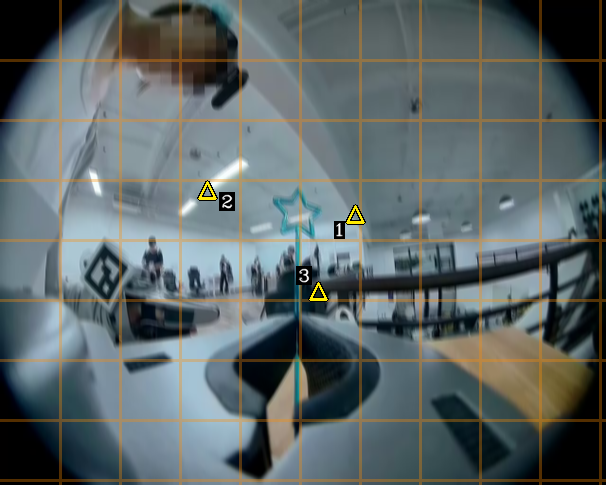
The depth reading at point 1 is 9.4 ft.
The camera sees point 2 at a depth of 12.7 ft.
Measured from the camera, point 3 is 2.6 ft away.
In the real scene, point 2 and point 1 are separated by 14.1 ft, point to point.
